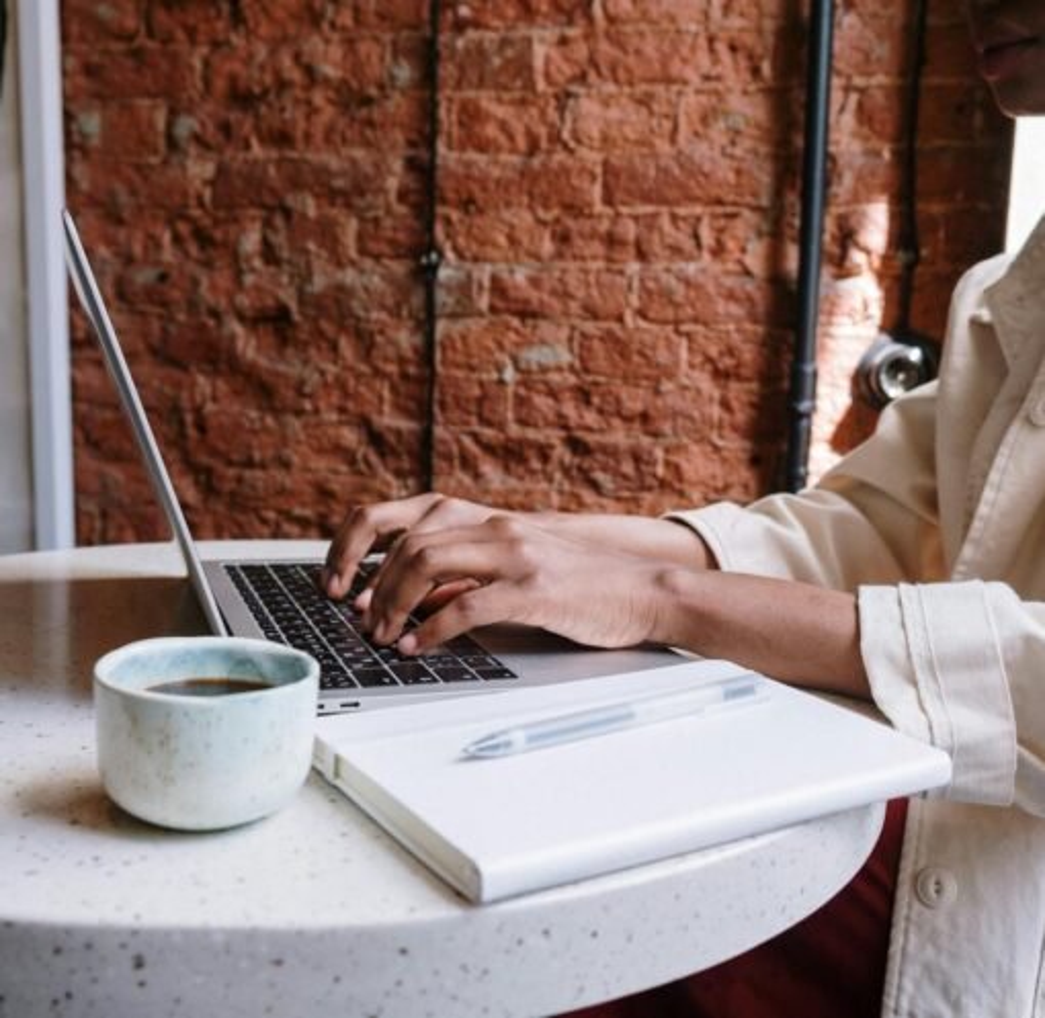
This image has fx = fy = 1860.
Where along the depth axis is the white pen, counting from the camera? 27.9 inches
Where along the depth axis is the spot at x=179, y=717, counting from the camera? 24.5 inches
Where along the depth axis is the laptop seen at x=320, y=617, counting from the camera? 34.1 inches
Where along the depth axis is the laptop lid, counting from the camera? 31.8 inches
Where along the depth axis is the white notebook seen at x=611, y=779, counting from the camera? 26.2 inches
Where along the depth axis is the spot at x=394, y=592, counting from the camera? 32.1 inches
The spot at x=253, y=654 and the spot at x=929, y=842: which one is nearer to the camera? the spot at x=253, y=654
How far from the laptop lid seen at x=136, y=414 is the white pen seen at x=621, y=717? 10.2 inches
